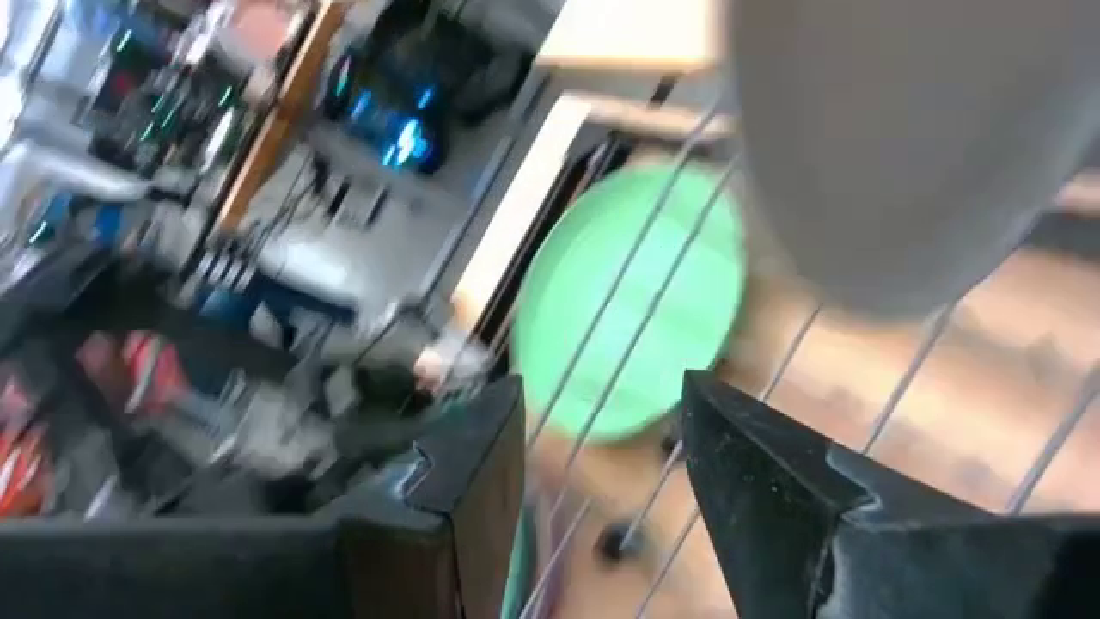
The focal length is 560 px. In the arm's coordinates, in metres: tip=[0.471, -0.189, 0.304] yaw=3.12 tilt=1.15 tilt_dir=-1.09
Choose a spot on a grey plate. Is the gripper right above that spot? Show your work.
Grey plate: at (894, 140)
Where the gripper would land: (996, 561)
Offset right in the image ≈ 0.052 m, after correcting for the viewing angle (in raw pixels, the point is left of the landing spot)
Offset up in the image ≈ 0.120 m
Image right, in the arm's axes = (cos(yaw), sin(yaw)) = (cos(3.12), sin(3.12)) = (-1.000, 0.022)
Image up, in the arm's axes = (-sin(yaw), cos(yaw)) = (-0.022, -1.000)
Move = offset right * image right + offset up * image up = 0.052 * (-1.000, 0.022) + 0.120 * (-0.022, -1.000) = (-0.055, -0.119) m
Goal = tip + move = (0.471, -0.189) + (-0.055, -0.119) = (0.416, -0.308) m
Distance to move = sqrt((-0.055)^2 + (-0.119)^2) = 0.131 m
Lined up (within 0.02 m)? 0.131 >= 0.02, so no
